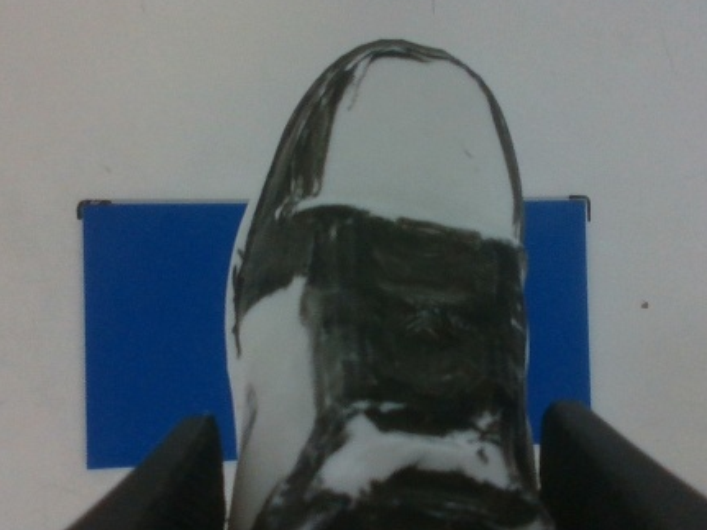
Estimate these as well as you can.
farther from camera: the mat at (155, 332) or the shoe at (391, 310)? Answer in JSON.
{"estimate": "mat"}
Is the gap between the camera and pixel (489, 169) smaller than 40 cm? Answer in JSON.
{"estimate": true}
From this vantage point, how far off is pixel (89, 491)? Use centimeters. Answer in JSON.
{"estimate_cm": 26.9}
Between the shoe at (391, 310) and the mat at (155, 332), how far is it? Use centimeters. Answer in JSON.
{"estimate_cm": 19.6}
